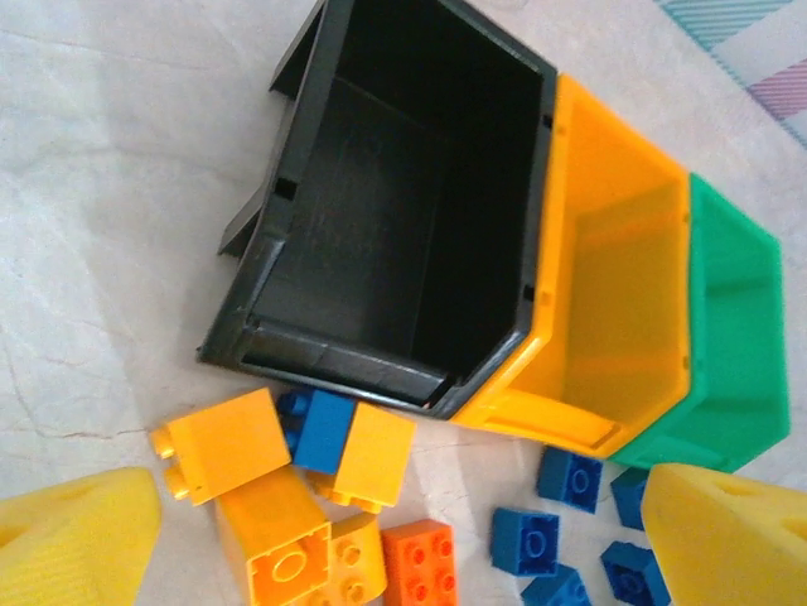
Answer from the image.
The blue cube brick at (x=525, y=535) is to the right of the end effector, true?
yes
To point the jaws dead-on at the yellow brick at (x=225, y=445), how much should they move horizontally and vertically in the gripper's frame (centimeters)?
left: 6.4 centimeters, then down: 5.5 centimeters
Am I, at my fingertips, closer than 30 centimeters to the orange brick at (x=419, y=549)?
yes
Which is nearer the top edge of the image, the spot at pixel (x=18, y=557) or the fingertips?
the fingertips
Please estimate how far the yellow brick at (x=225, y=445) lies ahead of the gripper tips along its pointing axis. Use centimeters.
7.4 centimeters
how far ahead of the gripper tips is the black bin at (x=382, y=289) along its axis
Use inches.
6.8 inches
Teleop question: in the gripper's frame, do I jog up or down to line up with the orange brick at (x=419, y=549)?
down
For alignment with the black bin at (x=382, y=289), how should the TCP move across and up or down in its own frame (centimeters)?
left: 0.8 centimeters, then down: 3.7 centimeters
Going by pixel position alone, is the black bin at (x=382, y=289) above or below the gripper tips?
above
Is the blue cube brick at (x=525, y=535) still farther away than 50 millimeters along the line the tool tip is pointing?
yes
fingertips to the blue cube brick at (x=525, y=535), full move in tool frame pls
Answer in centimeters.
right: 7.0 centimeters, then down: 15.8 centimeters, then forward: 11.8 centimeters
